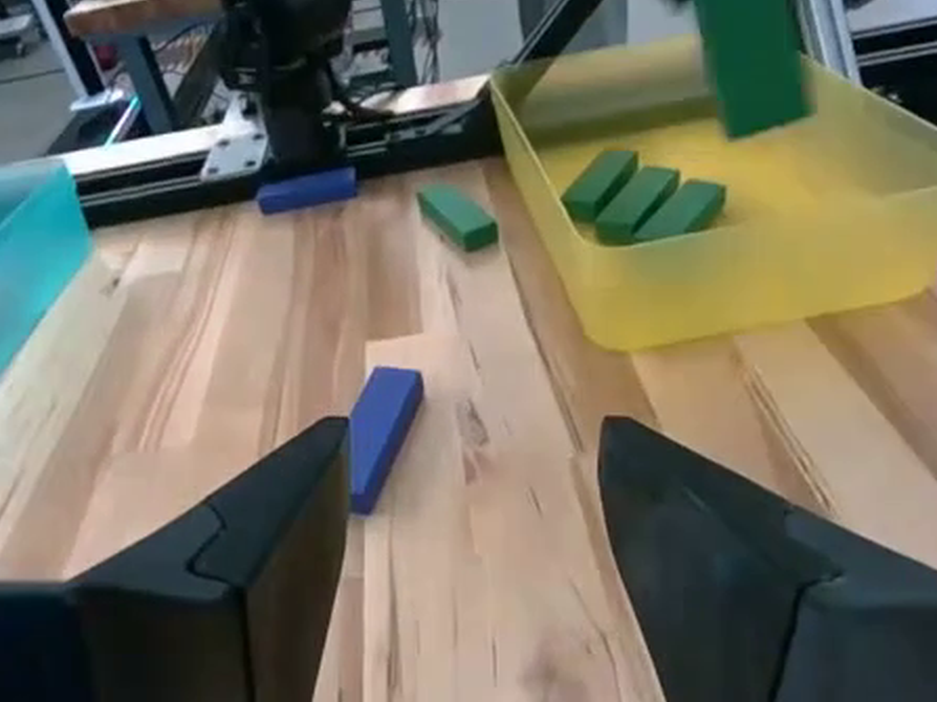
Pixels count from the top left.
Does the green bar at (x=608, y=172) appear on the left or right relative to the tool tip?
Right.

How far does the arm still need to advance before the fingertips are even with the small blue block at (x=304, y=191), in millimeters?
Roughly 417 mm.

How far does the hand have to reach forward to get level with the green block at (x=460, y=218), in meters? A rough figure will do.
Roughly 0.34 m.

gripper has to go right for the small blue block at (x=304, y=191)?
No.

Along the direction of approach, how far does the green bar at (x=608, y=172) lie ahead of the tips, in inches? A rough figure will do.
Roughly 14 in.

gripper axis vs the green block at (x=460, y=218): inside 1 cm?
No.

